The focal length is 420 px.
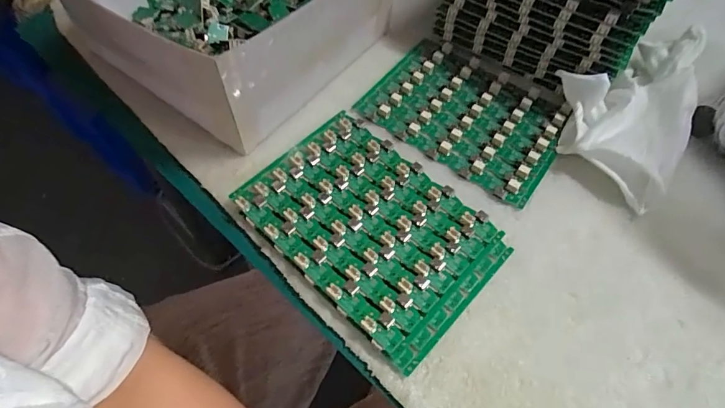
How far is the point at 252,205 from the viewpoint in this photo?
0.966 ft

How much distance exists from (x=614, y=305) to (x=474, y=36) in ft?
0.82

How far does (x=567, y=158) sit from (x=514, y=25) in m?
0.12

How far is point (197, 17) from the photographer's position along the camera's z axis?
35.3 centimetres

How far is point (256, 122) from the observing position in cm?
32.1

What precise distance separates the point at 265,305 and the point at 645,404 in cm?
41.2

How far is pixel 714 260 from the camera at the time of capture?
0.30m

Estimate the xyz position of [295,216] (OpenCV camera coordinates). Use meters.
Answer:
(-0.046, 0.008, 0.291)

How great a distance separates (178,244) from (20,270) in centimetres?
84.8

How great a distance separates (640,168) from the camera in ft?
1.01

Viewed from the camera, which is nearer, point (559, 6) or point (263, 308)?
point (559, 6)

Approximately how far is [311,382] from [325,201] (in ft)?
1.27

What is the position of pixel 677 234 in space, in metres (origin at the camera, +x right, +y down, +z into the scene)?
(0.231, 0.023, 0.310)

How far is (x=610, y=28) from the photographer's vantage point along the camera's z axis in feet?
1.03

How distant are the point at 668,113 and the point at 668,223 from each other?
3.63 inches

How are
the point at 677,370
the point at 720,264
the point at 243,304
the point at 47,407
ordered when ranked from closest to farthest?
the point at 47,407
the point at 677,370
the point at 720,264
the point at 243,304

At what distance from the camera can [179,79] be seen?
0.30 metres

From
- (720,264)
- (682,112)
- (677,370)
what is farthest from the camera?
(682,112)

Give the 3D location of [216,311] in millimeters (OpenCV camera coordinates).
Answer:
(-174, 128, 501)

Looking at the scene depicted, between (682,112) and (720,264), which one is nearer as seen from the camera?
(720,264)

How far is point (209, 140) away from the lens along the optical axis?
0.33m

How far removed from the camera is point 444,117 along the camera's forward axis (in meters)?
0.36

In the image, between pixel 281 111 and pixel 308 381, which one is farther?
pixel 308 381
